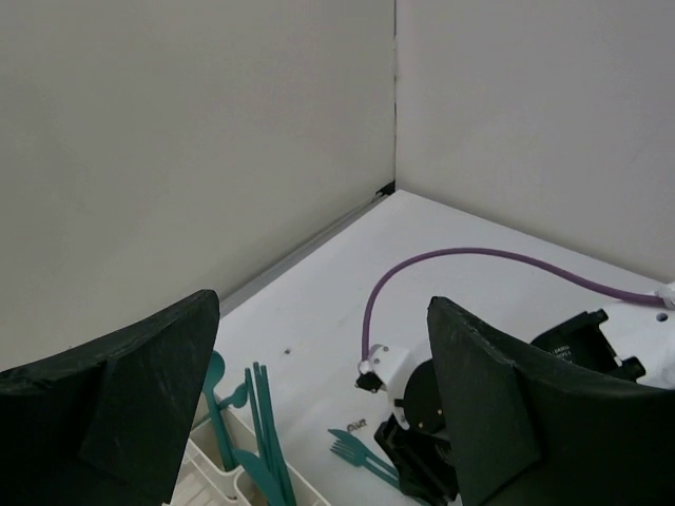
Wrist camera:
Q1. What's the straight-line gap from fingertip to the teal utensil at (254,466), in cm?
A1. The gap is 21.7 centimeters.

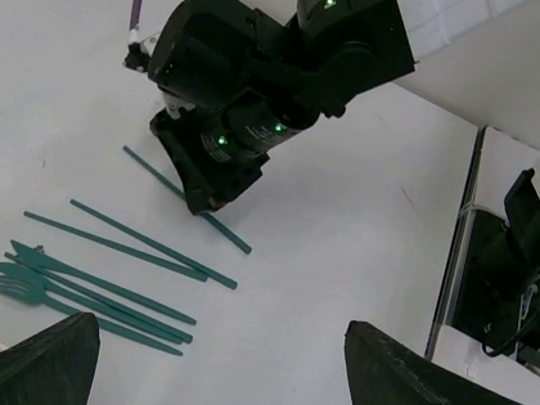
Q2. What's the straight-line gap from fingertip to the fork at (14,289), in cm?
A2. The gap is 34.9 centimeters.

